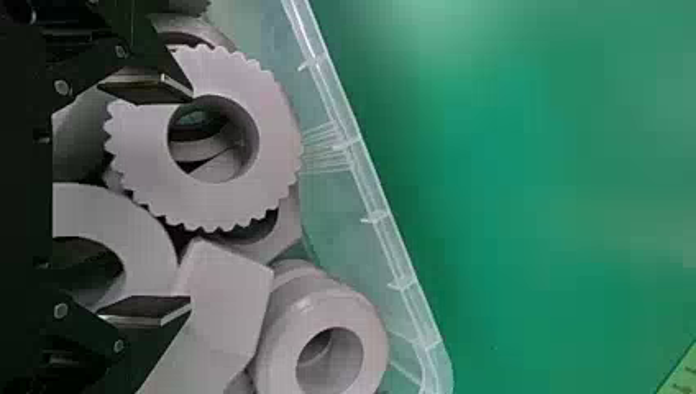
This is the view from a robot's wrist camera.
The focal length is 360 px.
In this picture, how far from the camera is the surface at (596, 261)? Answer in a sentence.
In this image, the depth of the surface at (596, 261) is roughly 22.0 inches.

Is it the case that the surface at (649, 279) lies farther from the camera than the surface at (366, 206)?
Yes

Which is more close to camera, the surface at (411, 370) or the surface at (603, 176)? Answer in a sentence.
Of the surface at (411, 370) and the surface at (603, 176), the lower depth value goes to the surface at (411, 370).

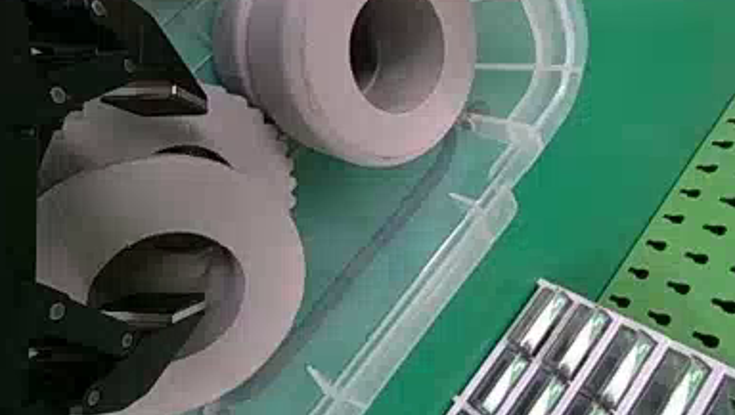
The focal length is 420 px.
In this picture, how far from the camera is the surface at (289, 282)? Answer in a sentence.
In this image, the depth of the surface at (289, 282) is roughly 6.5 inches.

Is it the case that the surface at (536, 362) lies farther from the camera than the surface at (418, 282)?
Yes

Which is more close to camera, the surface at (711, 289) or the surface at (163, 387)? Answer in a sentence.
Of the surface at (711, 289) and the surface at (163, 387), the lower depth value goes to the surface at (163, 387).

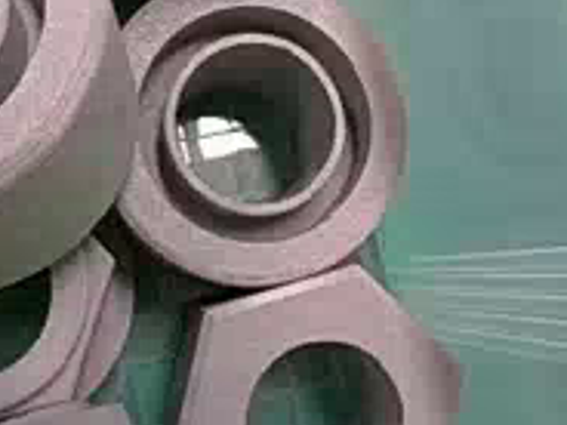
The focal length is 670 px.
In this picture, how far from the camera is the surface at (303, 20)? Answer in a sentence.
In this image, the depth of the surface at (303, 20) is roughly 8.3 inches.

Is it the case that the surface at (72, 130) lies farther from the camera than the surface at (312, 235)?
No

